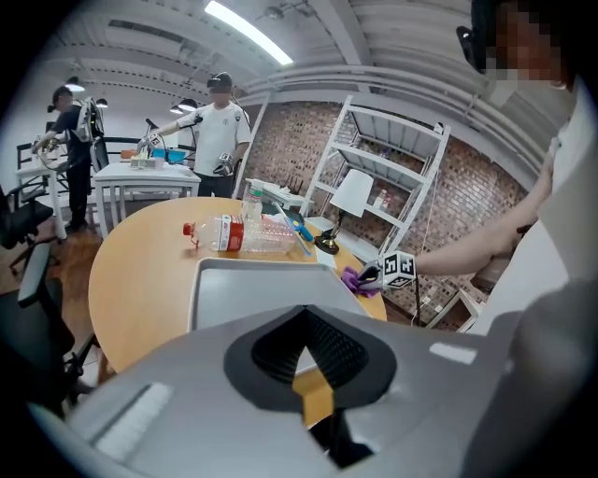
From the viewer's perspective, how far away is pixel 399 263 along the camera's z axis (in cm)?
28.9

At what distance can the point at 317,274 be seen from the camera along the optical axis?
0.439m

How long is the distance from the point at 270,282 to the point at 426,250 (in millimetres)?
1831

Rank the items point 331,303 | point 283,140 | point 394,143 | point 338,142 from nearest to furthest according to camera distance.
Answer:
point 331,303, point 394,143, point 338,142, point 283,140

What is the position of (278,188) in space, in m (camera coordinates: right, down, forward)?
(-0.288, -0.652, 1.788)

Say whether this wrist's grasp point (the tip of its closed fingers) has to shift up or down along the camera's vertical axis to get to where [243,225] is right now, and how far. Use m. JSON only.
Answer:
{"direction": "up", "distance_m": 0.086}

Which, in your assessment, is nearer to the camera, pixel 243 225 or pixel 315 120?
pixel 243 225

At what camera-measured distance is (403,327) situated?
62mm

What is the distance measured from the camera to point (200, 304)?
0.667 feet

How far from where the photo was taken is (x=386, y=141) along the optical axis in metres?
1.319

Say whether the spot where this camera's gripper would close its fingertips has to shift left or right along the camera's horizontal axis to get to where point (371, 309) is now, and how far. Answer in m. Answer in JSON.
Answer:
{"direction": "right", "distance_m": 0.211}

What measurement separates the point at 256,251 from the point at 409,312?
2106 millimetres

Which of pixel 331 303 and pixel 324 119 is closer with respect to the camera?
pixel 331 303

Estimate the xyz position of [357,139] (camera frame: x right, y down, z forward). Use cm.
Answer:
(73.3, -127.1, 153.9)

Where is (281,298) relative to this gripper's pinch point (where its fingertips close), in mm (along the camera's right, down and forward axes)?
(-51, 85, 192)

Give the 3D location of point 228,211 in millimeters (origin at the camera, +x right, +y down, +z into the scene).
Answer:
(-348, -125, 630)

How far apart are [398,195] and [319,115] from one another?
65.81 inches

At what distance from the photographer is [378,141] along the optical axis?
1.372m

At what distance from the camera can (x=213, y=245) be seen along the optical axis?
0.345 m

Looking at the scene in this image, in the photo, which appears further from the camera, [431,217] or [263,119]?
[263,119]

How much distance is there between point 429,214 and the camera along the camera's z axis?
1.263m

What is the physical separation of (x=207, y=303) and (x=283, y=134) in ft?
8.806

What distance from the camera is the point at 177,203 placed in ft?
1.629

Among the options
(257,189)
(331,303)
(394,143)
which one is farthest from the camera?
(394,143)

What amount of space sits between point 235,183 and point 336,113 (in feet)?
7.526

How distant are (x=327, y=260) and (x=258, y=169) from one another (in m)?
2.536

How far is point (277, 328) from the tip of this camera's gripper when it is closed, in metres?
0.044
